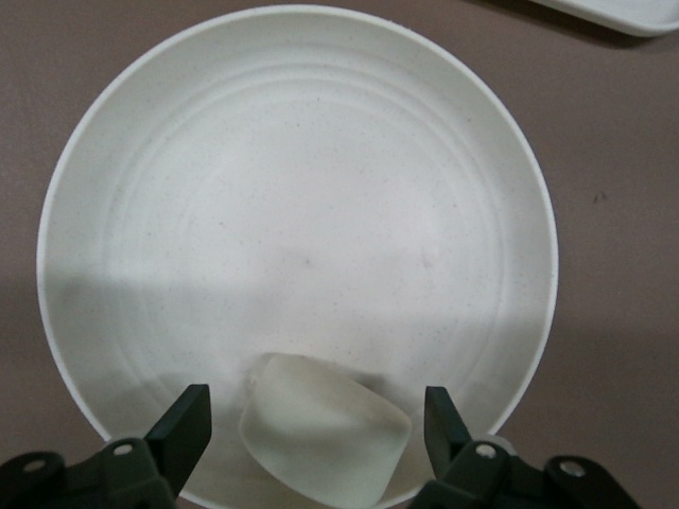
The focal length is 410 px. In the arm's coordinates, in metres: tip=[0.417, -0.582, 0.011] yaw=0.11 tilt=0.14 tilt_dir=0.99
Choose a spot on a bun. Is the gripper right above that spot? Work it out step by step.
Bun: at (325, 427)
Going straight down, the gripper lands at: (317, 414)
Offset right in the image ≈ 0.002 m
Offset up in the image ≈ 0.003 m
Image right, in the arm's axes = (cos(yaw), sin(yaw)) = (cos(0.11), sin(0.11)) = (0.994, 0.110)
Image up, in the arm's axes = (-sin(yaw), cos(yaw)) = (-0.110, 0.994)
Move = offset right × image right + offset up × image up = 0.002 × (0.994, 0.110) + 0.003 × (-0.110, 0.994) = (0.002, 0.003) m
New position = tip + move = (0.417, -0.582) + (0.002, 0.003) = (0.419, -0.579) m
Length of the move = √(0.002² + 0.003²) = 0.004 m
Lined up (within 0.02 m)? 0.004 < 0.02, so yes
